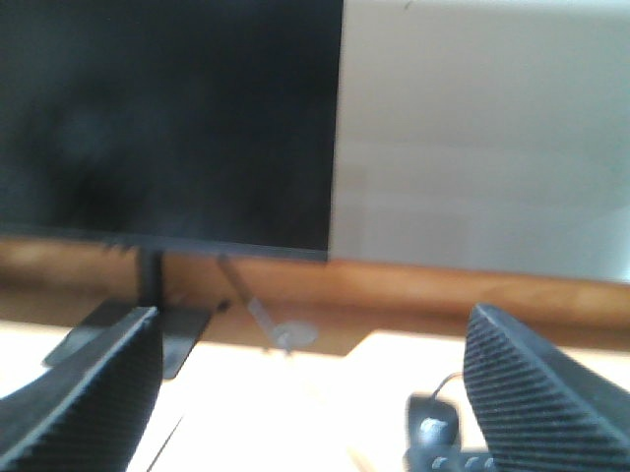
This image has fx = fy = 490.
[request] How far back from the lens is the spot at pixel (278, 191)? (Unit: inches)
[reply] 22.2 in.
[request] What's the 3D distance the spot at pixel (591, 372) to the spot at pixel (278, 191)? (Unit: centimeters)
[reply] 49.1 cm.
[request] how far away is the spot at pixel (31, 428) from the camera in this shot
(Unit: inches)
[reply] 2.6 in.
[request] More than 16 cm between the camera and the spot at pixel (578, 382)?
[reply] No.
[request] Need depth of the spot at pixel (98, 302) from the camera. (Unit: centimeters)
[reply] 78.3 cm.
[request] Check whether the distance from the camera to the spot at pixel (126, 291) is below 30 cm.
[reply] No.
